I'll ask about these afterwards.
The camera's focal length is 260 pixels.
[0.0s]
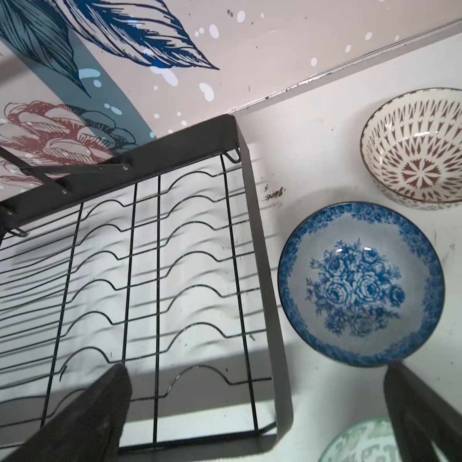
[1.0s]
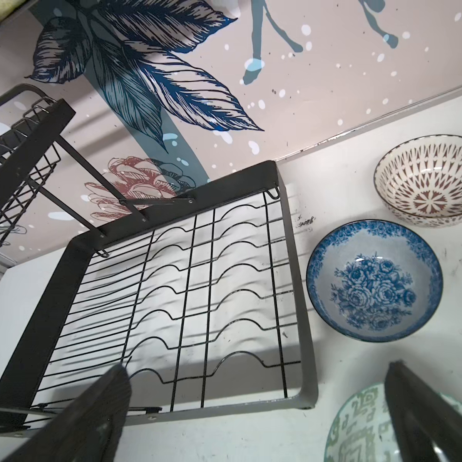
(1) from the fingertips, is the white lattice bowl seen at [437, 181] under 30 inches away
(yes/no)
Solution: Yes.
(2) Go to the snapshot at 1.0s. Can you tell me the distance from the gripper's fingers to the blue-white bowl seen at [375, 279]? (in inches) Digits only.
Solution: 9.1
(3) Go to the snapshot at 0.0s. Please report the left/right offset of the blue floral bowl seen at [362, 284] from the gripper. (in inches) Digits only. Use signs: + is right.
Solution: 3.8
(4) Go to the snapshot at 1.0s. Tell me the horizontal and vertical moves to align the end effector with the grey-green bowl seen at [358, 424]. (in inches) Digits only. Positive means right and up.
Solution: (3.2, -5.3)
